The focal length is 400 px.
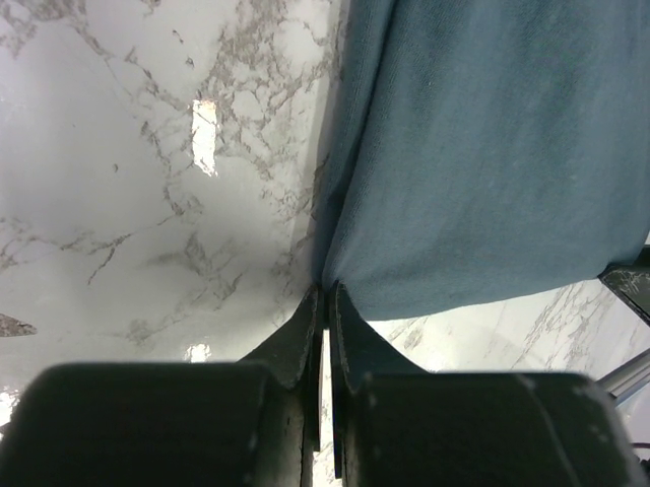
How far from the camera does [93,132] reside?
0.301ft

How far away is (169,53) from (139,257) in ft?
0.176

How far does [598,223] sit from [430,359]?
14.3cm

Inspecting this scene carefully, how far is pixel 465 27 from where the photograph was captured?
0.131 metres

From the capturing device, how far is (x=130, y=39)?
88 millimetres

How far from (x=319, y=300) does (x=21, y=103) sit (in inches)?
3.47

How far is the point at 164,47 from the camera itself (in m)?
0.092

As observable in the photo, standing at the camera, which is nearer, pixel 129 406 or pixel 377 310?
pixel 129 406

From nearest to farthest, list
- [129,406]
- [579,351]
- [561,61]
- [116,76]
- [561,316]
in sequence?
[129,406] → [116,76] → [561,61] → [561,316] → [579,351]

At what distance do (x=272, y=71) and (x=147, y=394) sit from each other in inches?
3.78

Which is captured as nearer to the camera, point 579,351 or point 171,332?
point 171,332

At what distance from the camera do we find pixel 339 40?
0.115 metres

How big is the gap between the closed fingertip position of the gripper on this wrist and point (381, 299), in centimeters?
2.9

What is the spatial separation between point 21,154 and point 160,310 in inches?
2.16

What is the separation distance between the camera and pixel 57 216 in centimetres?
9.5

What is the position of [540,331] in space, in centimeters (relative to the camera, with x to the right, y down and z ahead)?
(16.0, 6.5, 30.0)

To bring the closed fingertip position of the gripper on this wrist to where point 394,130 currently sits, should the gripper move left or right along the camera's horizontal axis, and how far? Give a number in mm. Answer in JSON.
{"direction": "right", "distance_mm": 23}

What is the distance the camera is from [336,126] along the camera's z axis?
0.127 metres

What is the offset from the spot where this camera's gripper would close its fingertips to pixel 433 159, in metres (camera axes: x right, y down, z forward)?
(0.041, -0.051, 0.002)

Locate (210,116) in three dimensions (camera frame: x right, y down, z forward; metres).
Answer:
(-0.032, -0.034, 0.104)

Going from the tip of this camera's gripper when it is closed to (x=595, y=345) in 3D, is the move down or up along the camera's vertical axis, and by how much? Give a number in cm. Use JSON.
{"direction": "down", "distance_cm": 8.5}

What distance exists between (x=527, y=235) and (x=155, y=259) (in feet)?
0.618

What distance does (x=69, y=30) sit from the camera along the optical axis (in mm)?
82

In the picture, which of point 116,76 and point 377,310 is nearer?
point 116,76

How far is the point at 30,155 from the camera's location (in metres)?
0.087

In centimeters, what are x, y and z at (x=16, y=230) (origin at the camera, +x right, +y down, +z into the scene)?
(-7.3, -0.3, 9.1)

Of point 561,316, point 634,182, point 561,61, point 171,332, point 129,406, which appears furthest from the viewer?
point 561,316
